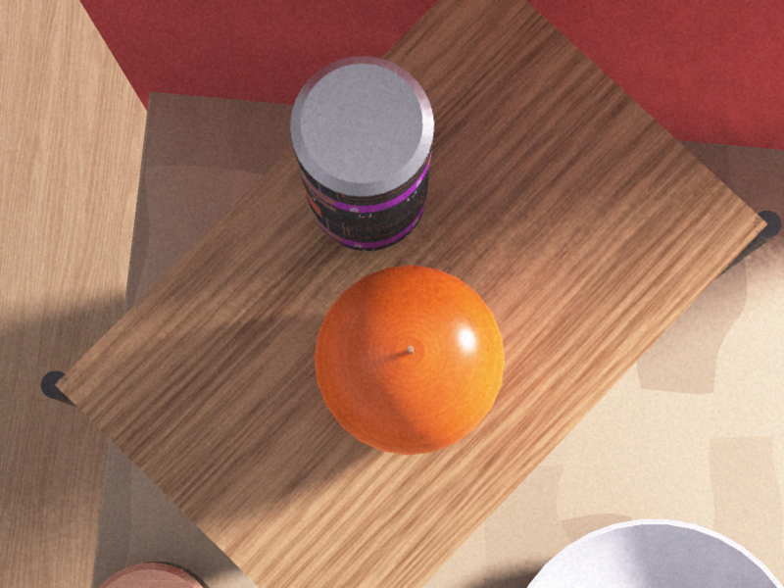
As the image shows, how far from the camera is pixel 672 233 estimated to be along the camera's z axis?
73.0cm

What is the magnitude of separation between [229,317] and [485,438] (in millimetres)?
125

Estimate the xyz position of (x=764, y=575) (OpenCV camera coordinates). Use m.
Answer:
(0.230, 0.174, 1.007)

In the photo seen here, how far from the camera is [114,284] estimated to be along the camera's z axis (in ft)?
6.575

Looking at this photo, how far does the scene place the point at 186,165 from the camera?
42.73 inches

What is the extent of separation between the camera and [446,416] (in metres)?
0.656

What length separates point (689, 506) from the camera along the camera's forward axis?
1.055m

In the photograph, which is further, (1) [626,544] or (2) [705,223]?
(1) [626,544]

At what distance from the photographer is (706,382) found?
1.066 meters

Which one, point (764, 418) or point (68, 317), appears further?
point (68, 317)

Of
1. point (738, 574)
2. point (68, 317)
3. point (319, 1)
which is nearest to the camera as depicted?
point (319, 1)

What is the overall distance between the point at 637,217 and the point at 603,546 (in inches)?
13.76

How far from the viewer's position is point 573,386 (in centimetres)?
72.0

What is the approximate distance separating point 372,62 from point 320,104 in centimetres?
2.5

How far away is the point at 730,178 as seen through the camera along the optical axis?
3.556 feet

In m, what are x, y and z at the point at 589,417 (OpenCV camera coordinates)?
(0.128, 0.081, 1.063)

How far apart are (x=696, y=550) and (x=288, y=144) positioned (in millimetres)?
373
